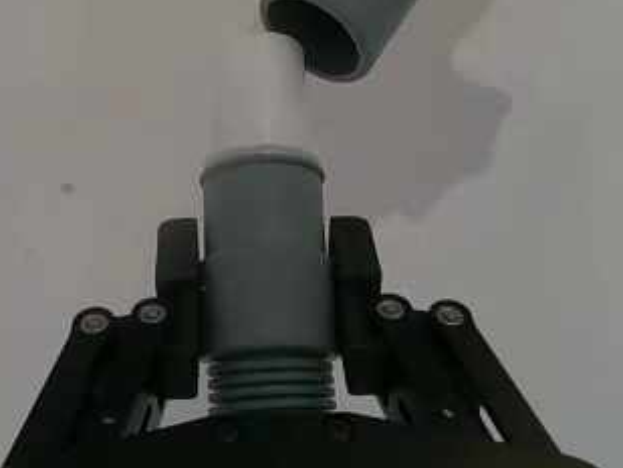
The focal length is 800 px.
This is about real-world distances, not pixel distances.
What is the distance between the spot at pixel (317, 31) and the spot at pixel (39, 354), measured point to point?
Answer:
17.9 cm
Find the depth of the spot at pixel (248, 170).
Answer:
15.2 cm
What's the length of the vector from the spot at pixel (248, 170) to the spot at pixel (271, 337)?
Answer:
3.2 cm
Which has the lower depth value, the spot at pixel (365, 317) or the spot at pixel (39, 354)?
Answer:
the spot at pixel (365, 317)
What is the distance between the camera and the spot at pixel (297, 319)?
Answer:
14.3 cm
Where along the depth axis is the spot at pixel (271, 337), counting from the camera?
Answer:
14.1 cm
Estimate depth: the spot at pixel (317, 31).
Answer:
16.3 cm
